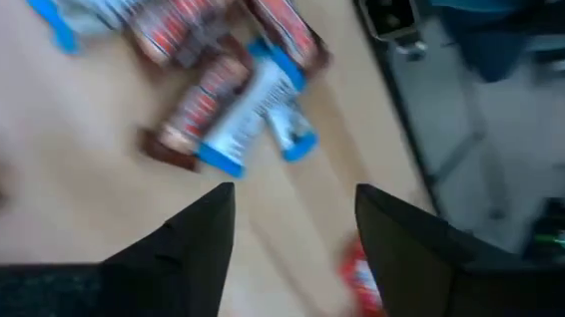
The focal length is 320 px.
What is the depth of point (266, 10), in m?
0.217
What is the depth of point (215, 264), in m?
0.078
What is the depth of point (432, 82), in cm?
109.3
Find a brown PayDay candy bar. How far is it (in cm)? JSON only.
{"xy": [170, 143], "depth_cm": 19.0}
